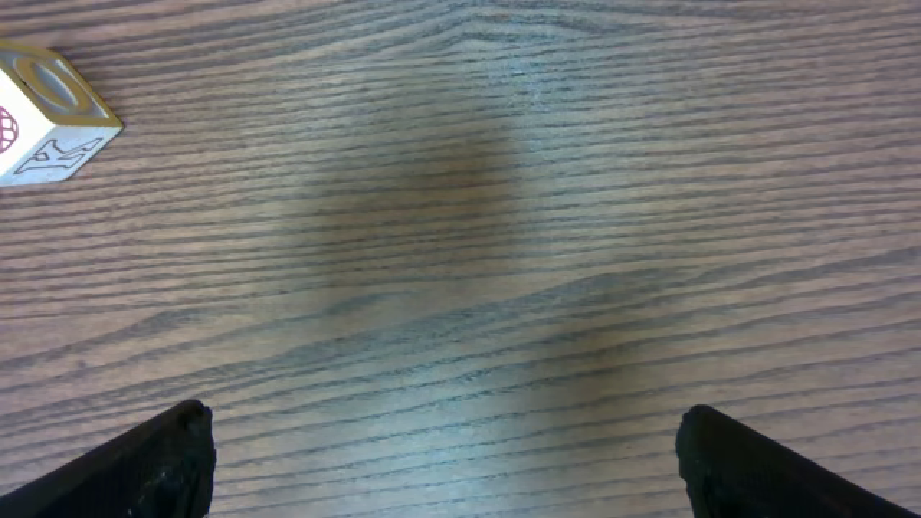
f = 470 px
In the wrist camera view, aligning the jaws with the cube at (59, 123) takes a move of 113 mm to the left and 51 mm up.
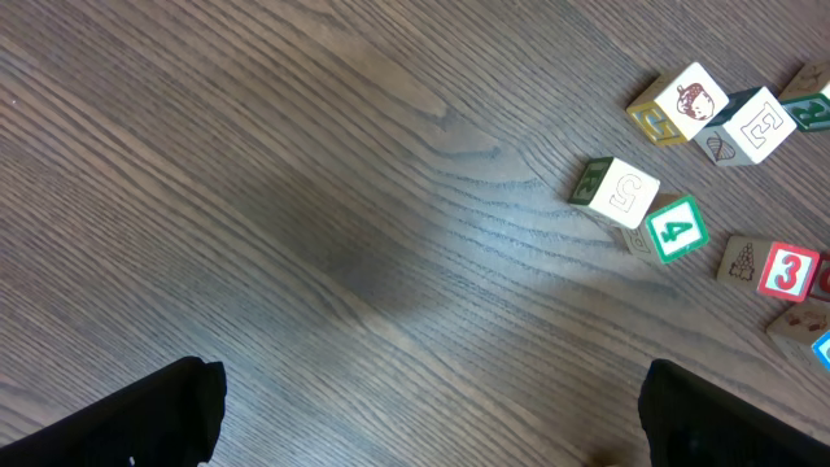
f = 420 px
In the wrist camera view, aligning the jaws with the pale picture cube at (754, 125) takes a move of 183 mm to the right and 26 mm up.
